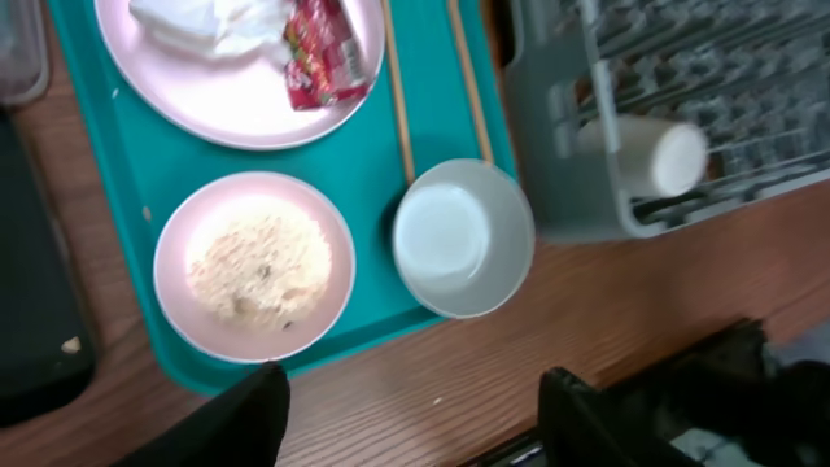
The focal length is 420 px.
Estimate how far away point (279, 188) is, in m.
0.285
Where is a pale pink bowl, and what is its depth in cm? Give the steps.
Location: (240, 345)
Edge pixels: (154, 267), (354, 267)
Apparent size = 354 - 154 = 200 px
Real size ≈ 12.1 cm
Depth = focal length × real size / apparent size = 420 × 12.1 / 200 = 25.4 cm
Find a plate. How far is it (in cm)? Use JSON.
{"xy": [223, 99], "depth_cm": 29.8}
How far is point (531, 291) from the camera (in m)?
0.404
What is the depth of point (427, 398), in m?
0.363
